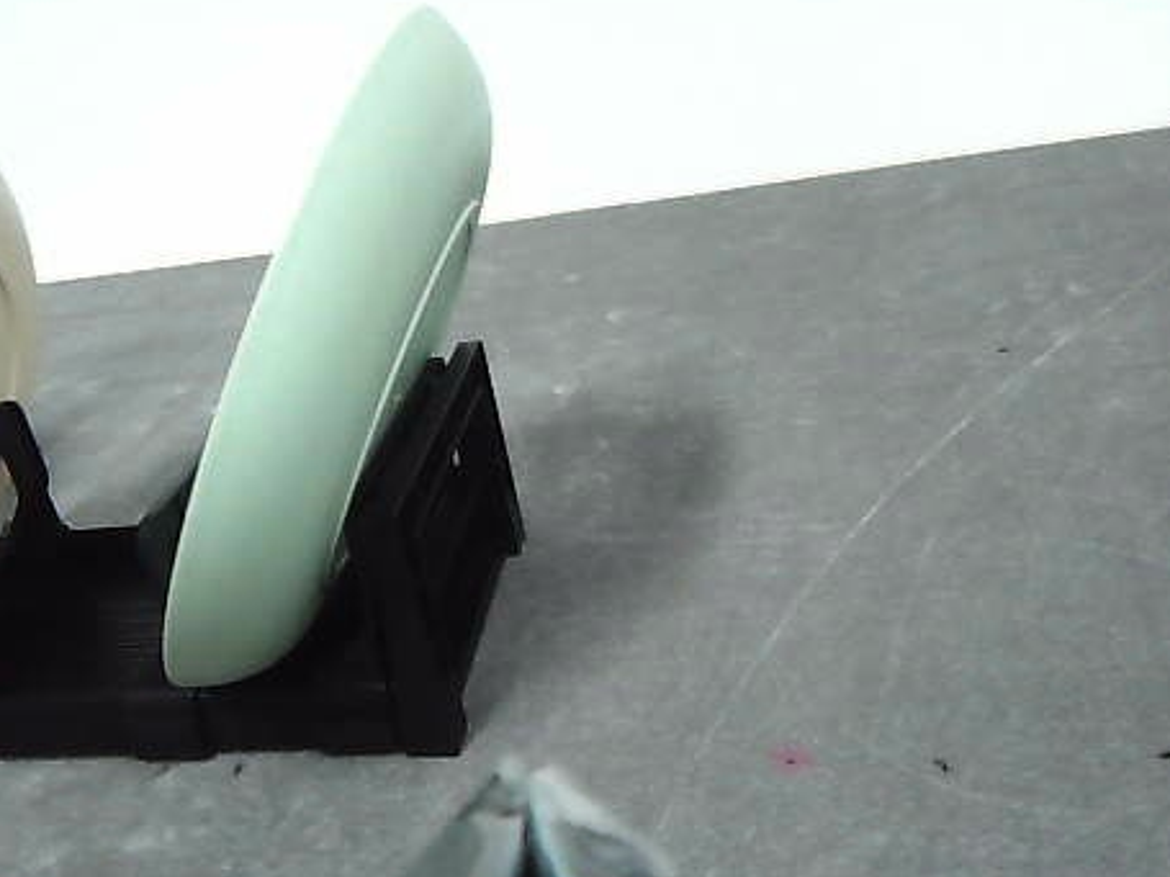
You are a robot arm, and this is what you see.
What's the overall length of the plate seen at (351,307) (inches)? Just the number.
6.9
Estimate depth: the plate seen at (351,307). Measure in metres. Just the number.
0.250
